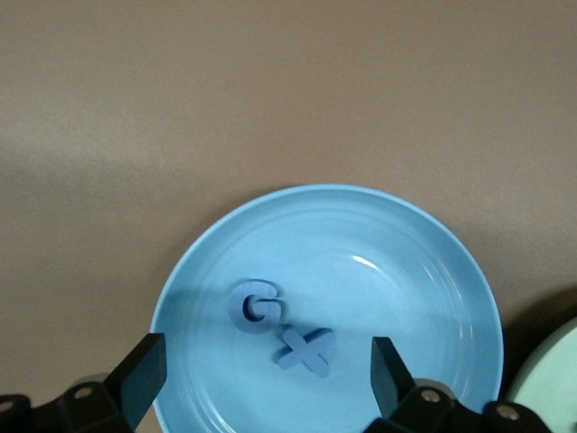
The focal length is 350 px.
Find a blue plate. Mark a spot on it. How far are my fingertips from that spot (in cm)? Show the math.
Where the fingertips would meet: pixel (269, 352), depth ≈ 16.4 cm
Blue plate: pixel (359, 263), depth ≈ 21.0 cm
Forward = object depth − fingertip depth = 21.0 − 16.4 = 4.6 cm
Right of the fingertips ≈ 5.1 cm
Down from the fingertips ≈ -3.6 cm
Distance = √(forward² + right² + down²) = √(4.6² + 5.1² + (-3.6)²) = 7.8 cm
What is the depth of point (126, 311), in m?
0.213
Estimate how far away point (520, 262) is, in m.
0.219
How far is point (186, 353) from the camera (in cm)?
20.3
